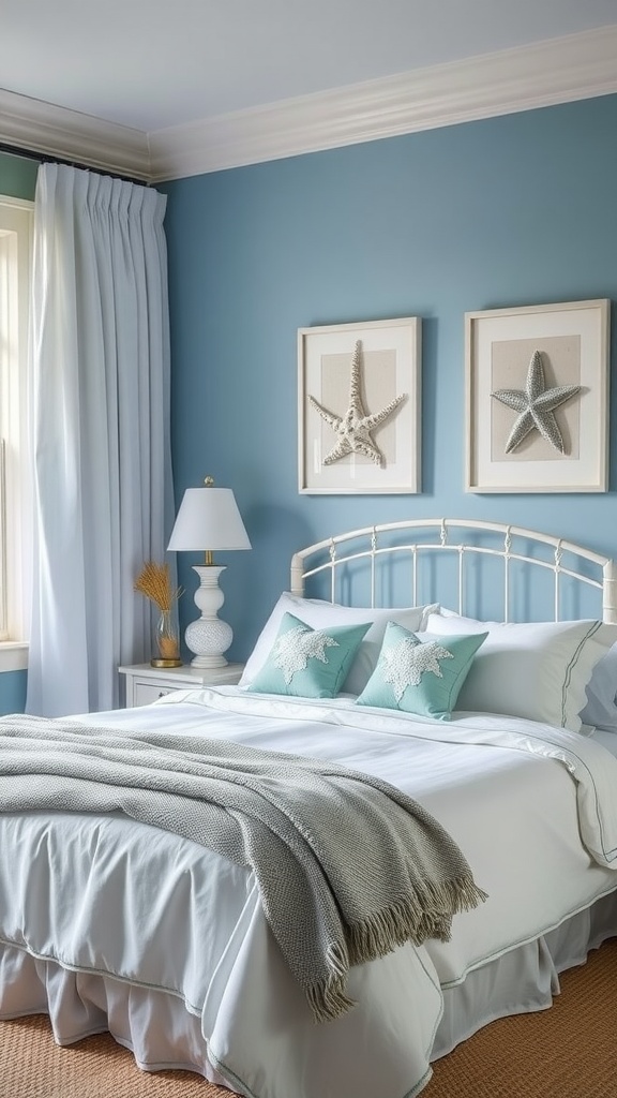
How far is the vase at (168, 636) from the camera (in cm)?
515.6
